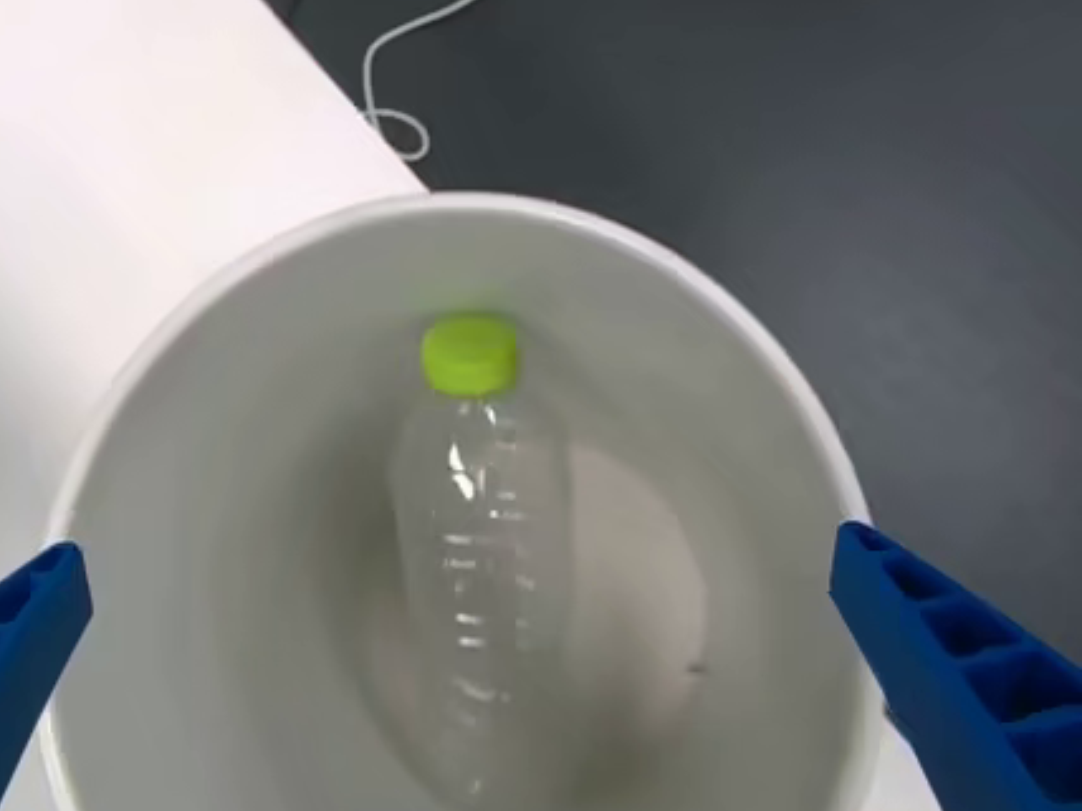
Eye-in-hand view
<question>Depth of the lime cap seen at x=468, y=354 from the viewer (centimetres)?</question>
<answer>31.4 cm</answer>
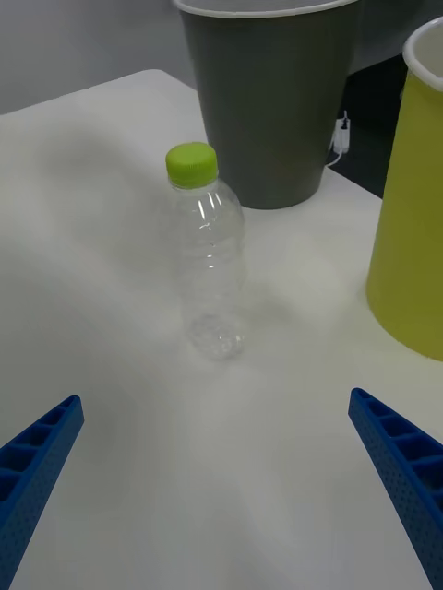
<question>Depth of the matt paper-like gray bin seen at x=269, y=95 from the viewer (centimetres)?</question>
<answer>37.3 cm</answer>
